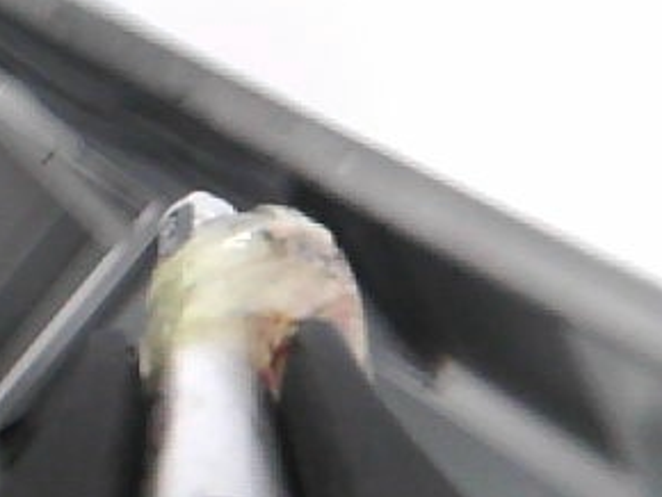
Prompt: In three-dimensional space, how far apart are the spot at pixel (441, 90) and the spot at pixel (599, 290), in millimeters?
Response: Around 64 millimeters.

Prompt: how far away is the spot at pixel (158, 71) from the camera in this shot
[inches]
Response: Around 14.8 inches.

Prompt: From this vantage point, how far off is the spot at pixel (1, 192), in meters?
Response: Around 1.304 meters.

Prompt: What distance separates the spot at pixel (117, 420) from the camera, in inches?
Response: Around 3.7 inches.

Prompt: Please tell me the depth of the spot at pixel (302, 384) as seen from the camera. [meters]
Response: Around 0.101 meters.

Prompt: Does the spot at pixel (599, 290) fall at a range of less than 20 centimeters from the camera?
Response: No.

